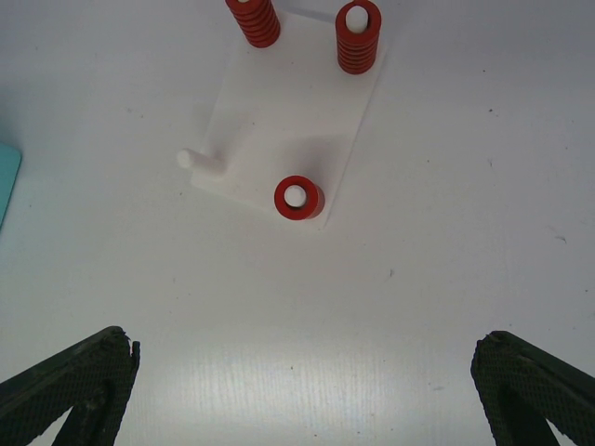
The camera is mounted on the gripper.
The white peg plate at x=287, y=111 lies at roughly 30.2 centimeters from the camera.
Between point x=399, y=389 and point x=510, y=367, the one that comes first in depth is point x=510, y=367.
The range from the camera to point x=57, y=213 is 33.9 centimeters.
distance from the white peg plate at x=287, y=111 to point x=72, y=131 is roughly 20.6 centimeters
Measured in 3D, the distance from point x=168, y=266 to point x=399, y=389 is 22.2 centimeters.
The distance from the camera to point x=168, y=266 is 32.2 centimeters.
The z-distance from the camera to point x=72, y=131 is 33.6 centimeters.
